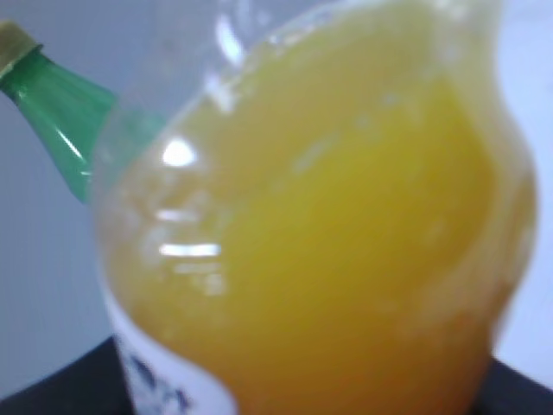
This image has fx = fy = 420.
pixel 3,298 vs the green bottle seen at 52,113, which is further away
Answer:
Pixel 3,298
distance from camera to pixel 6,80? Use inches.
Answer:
7.5 in
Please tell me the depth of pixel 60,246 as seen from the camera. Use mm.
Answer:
347 mm
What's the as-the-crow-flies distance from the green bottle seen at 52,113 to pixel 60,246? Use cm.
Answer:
18.1 cm
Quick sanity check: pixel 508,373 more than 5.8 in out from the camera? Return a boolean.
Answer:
False
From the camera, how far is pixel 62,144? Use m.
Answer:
0.207 m
